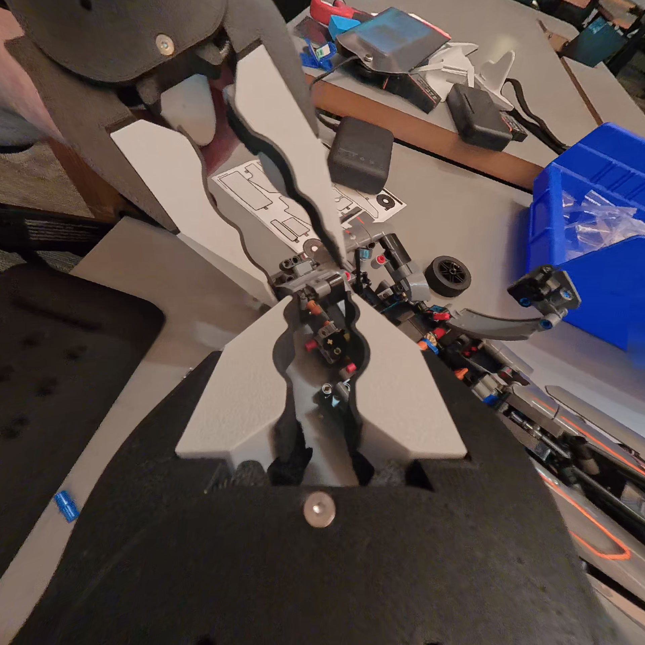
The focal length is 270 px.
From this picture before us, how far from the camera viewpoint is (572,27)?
3.197 feet

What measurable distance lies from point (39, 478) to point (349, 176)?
13.38 inches

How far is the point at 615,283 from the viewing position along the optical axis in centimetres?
22.9

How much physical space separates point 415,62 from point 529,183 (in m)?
0.24

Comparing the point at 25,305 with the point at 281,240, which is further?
the point at 281,240

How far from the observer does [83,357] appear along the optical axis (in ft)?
0.53

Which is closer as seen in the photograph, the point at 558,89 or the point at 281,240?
the point at 281,240

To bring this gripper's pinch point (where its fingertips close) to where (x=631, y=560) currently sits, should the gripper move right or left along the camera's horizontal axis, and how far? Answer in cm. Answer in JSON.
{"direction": "right", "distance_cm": 12.0}

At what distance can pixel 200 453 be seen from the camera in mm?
62

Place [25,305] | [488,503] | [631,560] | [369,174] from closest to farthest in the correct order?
[488,503] → [631,560] → [25,305] → [369,174]

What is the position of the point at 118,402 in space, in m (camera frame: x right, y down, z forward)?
(-0.128, 0.050, 0.169)

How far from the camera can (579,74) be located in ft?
2.20

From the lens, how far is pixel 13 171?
109.2 cm

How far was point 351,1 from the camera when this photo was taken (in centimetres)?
55.6

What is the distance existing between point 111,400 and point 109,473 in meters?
0.14

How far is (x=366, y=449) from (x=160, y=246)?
236mm

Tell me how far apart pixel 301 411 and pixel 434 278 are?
178 millimetres

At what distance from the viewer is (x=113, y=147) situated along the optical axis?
4.15 inches

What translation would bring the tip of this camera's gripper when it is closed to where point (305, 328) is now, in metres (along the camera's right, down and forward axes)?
(-0.015, 0.019, 0.067)

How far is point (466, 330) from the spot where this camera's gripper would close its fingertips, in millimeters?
96

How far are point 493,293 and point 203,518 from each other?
31.8 centimetres

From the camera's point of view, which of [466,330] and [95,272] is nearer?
[466,330]

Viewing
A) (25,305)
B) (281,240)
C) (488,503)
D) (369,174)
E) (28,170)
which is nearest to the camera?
(488,503)

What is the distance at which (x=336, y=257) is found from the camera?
15.7 centimetres

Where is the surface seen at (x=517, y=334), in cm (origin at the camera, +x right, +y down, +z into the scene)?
(10.9, 0.6, 15.2)

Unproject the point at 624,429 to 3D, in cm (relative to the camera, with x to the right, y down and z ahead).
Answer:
(16.2, 5.7, 14.5)

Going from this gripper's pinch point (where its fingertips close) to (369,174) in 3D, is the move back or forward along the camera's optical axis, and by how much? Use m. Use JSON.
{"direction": "forward", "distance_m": 0.144}
